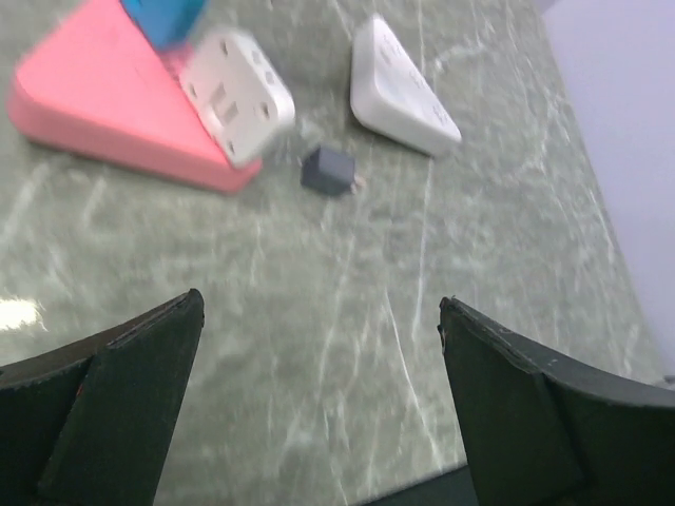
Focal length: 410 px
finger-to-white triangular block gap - 28 centimetres
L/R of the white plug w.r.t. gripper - left
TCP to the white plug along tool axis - 13 centimetres
